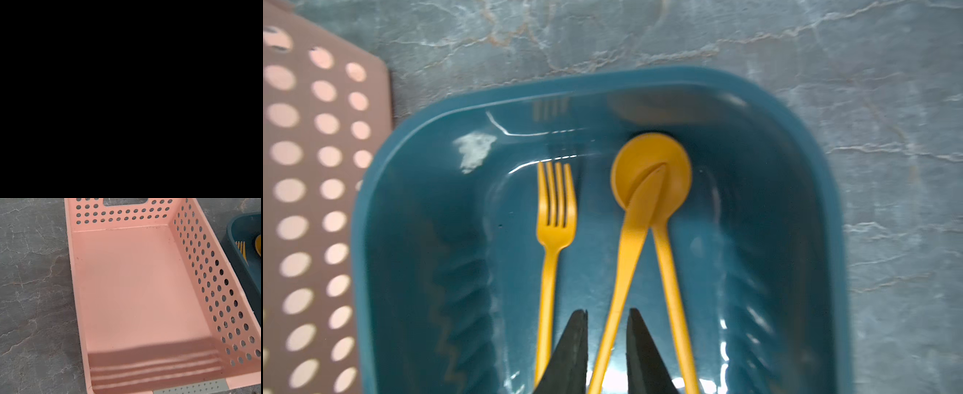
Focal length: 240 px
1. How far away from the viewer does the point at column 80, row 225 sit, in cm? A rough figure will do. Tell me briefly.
Estimated at 41 cm.
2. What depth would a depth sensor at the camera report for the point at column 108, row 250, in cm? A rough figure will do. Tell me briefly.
41 cm.
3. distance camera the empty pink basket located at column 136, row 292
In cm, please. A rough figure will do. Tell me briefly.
It's 39 cm away.
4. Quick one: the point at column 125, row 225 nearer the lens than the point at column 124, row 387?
Nope.
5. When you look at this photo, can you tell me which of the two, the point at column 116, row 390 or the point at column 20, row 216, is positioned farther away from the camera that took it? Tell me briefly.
The point at column 20, row 216 is further away.
